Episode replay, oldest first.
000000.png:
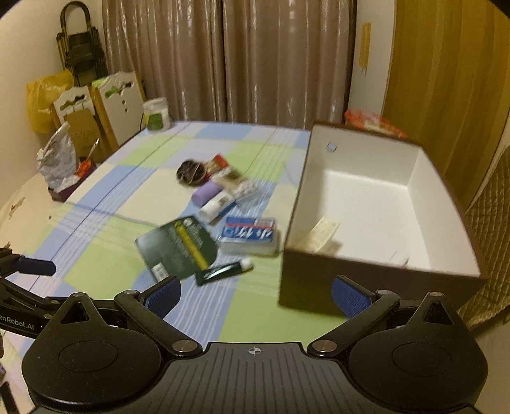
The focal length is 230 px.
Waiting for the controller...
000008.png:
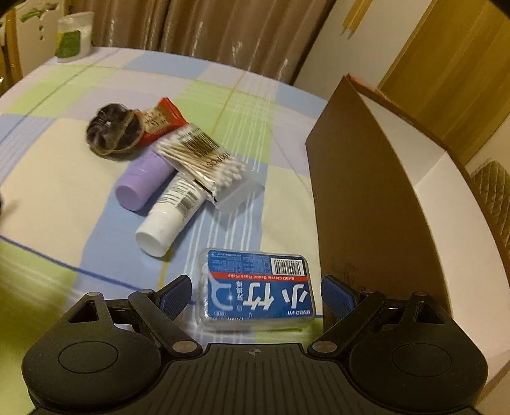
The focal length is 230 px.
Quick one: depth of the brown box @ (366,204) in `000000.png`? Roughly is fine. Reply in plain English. Its depth is about 42 cm.
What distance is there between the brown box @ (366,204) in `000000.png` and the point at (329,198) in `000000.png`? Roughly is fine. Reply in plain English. Best guess: 8 cm.
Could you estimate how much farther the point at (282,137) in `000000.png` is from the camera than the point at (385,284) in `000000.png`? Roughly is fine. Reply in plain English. About 43 cm.
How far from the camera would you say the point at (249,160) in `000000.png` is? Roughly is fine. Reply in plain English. I'd say 55 cm.
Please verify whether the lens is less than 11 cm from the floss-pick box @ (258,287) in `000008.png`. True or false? false
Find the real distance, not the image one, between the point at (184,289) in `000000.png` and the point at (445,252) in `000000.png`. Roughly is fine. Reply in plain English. About 39 cm apart.
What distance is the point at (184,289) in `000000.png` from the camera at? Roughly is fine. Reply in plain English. 31 cm or so.
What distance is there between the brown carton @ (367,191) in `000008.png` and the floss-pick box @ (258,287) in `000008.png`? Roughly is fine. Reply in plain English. The distance is about 11 cm.
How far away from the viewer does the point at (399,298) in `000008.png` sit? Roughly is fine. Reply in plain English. About 12 cm.
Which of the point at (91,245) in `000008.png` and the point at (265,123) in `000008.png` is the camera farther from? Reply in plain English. My answer is the point at (265,123) in `000008.png`.
